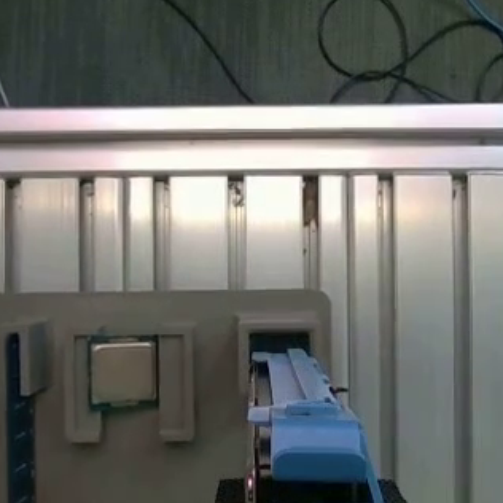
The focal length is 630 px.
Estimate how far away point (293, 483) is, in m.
0.13
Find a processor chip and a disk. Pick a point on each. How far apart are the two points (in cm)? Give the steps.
Processor chip: at (124, 374), depth: about 31.9 cm
Disk: at (309, 451), depth: about 12.7 cm
Difference in the image plane: about 8.1 cm
Depth difference = 31.9 - 12.7 = 19.2 cm
Straight-line distance = sqrt(difference in the image plane^2 + depth difference^2) = sqrt(8.1^2 + 19.2^2) = 20.8 cm
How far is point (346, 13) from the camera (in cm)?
118.8
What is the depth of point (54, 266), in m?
0.34
